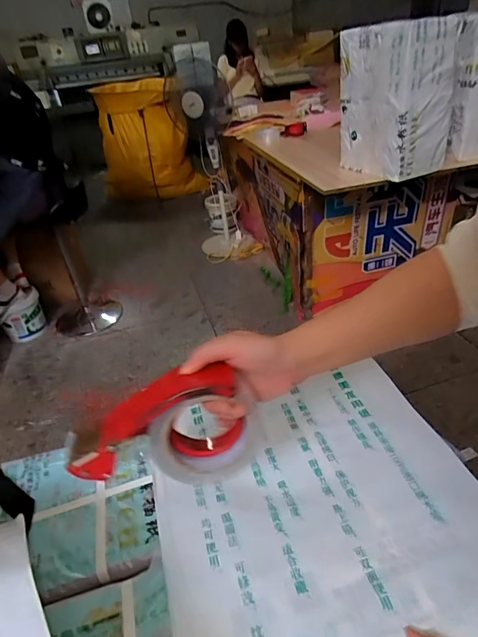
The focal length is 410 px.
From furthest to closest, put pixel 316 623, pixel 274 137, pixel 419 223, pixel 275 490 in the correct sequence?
pixel 274 137 > pixel 419 223 > pixel 275 490 > pixel 316 623

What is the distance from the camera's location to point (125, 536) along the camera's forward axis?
52.6 centimetres

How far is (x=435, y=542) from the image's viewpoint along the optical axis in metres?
0.470

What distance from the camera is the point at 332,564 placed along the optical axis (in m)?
0.464

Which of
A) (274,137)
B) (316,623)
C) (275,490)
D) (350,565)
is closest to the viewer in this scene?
(316,623)

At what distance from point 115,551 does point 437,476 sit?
42.3 cm

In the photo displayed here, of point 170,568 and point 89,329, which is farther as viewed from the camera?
point 89,329

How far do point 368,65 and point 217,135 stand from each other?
1.361 meters

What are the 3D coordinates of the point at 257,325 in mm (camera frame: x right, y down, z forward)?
(98, 38, 2164)

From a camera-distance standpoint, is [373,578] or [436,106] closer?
[373,578]

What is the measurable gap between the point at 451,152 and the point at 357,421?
49.92 inches

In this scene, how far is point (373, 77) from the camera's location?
128.6 centimetres

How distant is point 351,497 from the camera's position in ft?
1.741

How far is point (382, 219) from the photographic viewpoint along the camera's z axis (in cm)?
183.4

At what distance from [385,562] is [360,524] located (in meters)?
0.048

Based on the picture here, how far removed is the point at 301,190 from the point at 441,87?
594 mm

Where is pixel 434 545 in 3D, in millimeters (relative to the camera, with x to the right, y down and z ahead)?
(223, 259, 468)

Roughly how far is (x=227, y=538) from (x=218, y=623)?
8.4 cm

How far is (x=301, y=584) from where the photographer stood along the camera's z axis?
0.448 m

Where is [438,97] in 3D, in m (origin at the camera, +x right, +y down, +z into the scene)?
(0.624, -0.690, 1.267)

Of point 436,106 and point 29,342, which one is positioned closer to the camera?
point 436,106

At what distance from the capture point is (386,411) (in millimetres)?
628

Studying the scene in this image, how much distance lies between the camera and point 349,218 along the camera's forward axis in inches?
70.24
